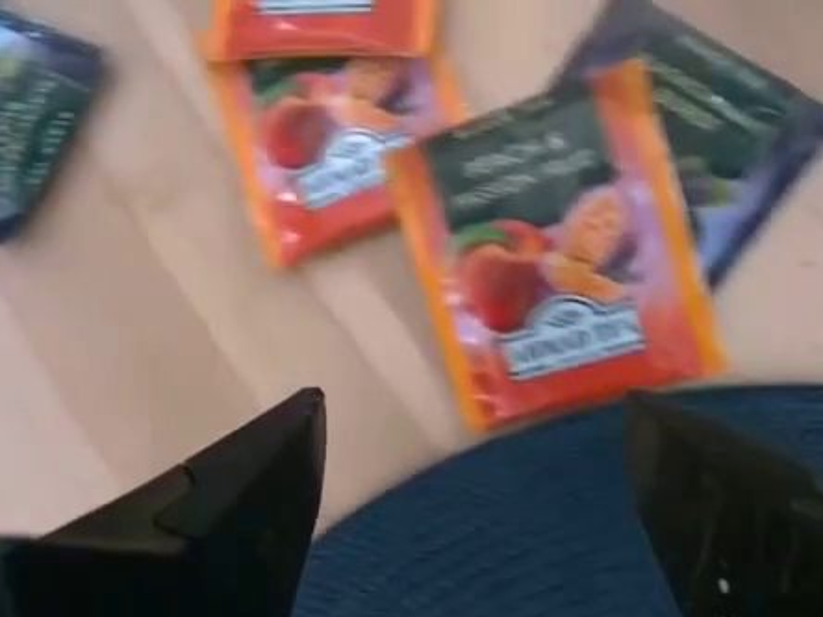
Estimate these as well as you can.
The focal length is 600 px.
(1) Suppose a half-photo thumbnail must include the orange packet at [264, 28]. Which half, left or right, should it show?
(A) right (B) left
Solution: B
(2) After rotating the image a quarter turn to the right, would the orange-red packet at [540, 201] sit below or above the orange packet at [264, 28]?
(A) below (B) above
Solution: A
(3) If the orange-red packet at [540, 201] and the dark packet at [0, 82] swapped places, would the orange-red packet at [540, 201] end up farther right in the picture?
(A) no (B) yes
Solution: A
